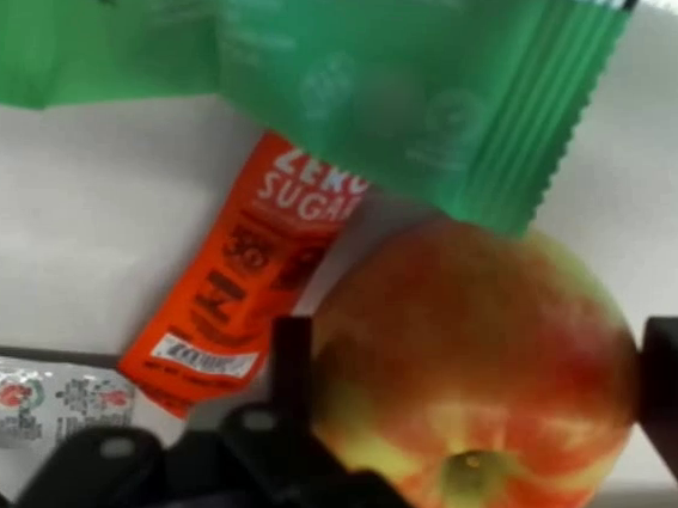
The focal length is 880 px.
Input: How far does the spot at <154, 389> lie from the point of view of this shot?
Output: Depth: 208 millimeters.
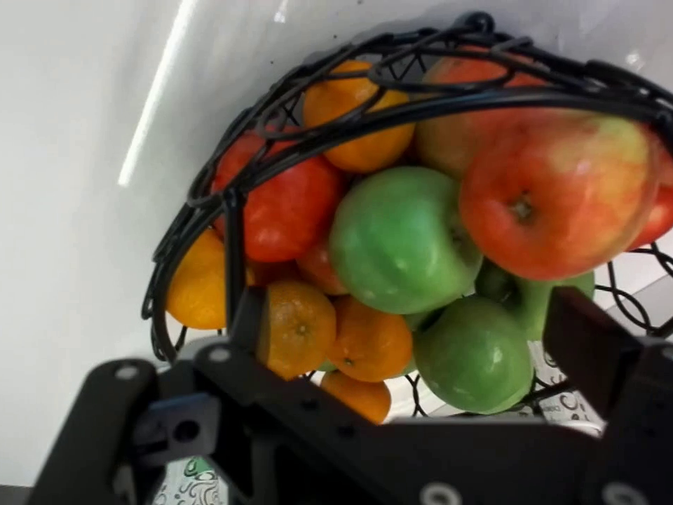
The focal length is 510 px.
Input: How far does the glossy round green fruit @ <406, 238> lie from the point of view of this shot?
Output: Depth: 222 millimeters.
